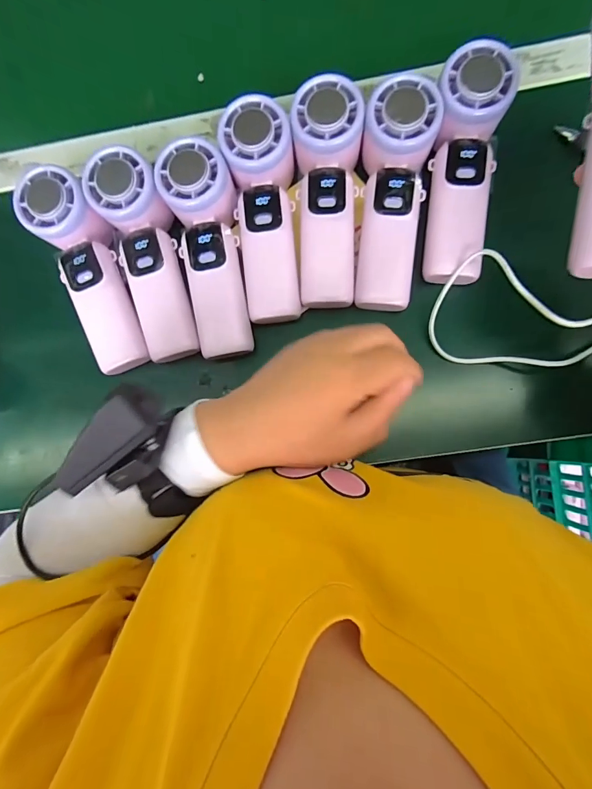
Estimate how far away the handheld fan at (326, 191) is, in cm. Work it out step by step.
Edge pixels: (327, 73), (326, 308)
True span ≈ 19.2 cm
Span in pixels = √((327 − 326)² + (308 − 73)²) = 235 px
Focal length ≈ 380 px
Distance = focal length × true span / span in pixels = 380 × 19.2 / 235 = 31.0 cm
